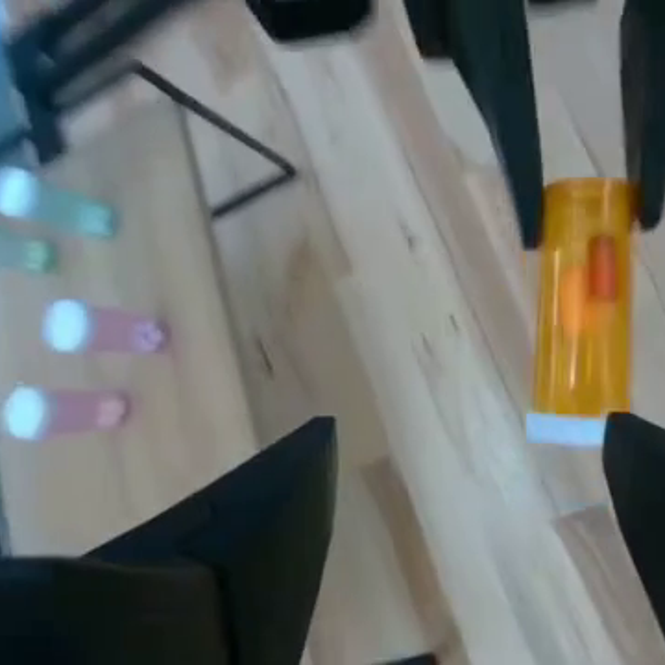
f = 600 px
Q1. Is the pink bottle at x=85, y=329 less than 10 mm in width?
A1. No

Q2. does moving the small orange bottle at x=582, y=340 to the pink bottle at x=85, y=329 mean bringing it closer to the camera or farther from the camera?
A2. Farther

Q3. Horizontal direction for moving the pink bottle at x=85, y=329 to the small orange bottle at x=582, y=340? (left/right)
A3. Right

